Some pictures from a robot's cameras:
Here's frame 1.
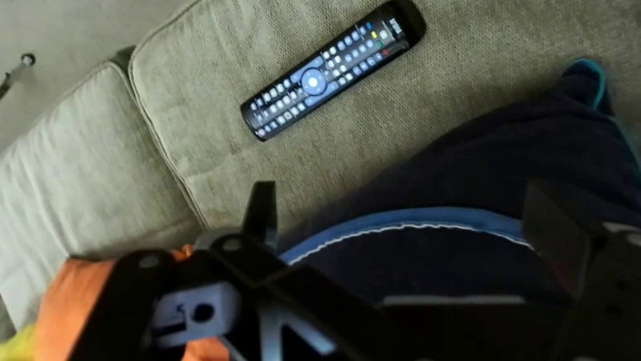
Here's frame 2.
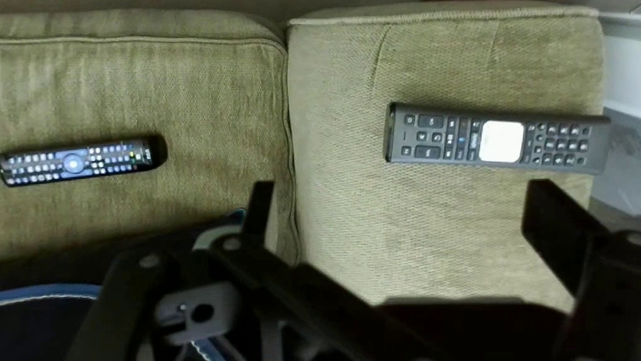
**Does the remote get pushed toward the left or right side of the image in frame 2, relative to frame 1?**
Right.

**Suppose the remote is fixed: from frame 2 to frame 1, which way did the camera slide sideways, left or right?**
Right.

